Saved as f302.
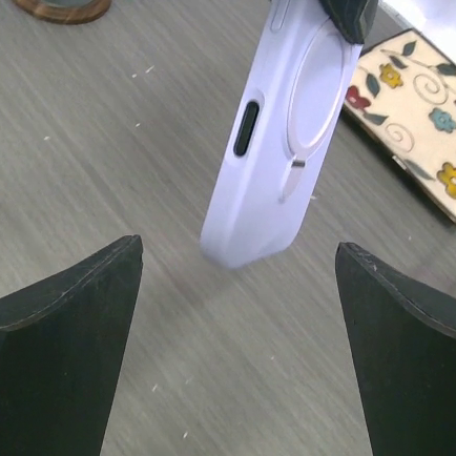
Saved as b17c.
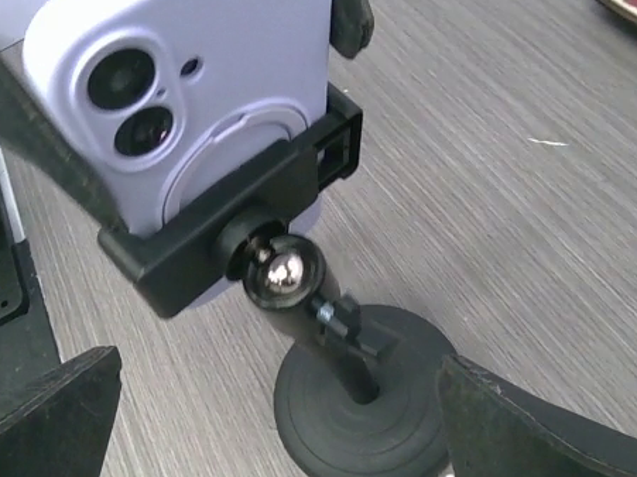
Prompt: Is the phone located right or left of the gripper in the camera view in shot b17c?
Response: left

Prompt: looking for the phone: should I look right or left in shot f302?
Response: right

